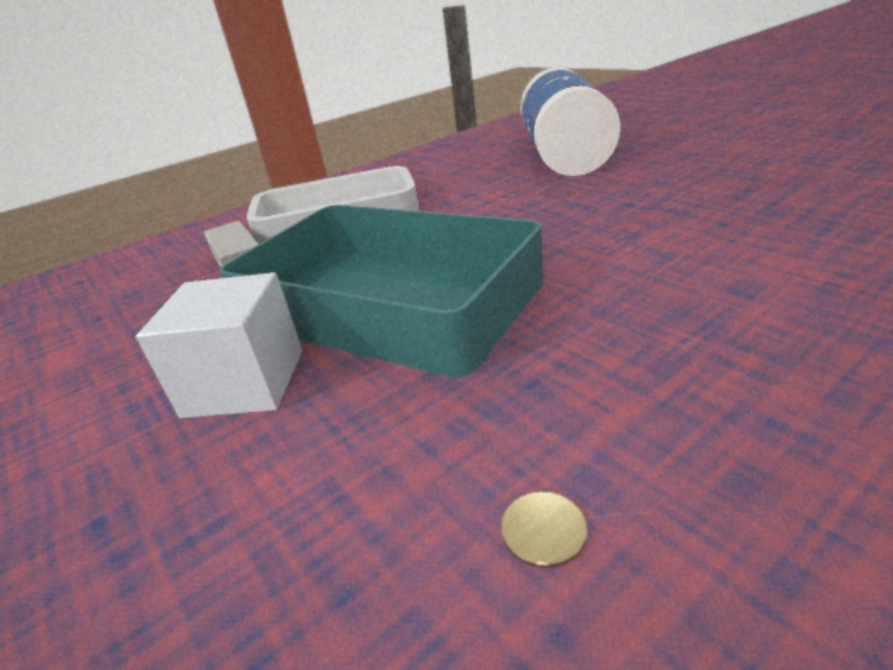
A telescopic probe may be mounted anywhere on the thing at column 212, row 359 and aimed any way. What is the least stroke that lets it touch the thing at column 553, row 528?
10.8 cm.
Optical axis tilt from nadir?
57°.
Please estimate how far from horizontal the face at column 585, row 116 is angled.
90°.
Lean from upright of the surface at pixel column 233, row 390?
0°.
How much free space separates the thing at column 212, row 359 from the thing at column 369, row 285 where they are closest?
0.7 cm.
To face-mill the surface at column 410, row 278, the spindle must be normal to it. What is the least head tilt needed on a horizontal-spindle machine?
90°.
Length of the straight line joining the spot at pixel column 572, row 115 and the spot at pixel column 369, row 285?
20.6 cm.
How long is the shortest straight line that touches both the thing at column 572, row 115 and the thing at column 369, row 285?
14.4 cm.
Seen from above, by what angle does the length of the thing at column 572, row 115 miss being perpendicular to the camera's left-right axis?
6°.
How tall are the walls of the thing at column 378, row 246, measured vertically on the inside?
3.0 cm.
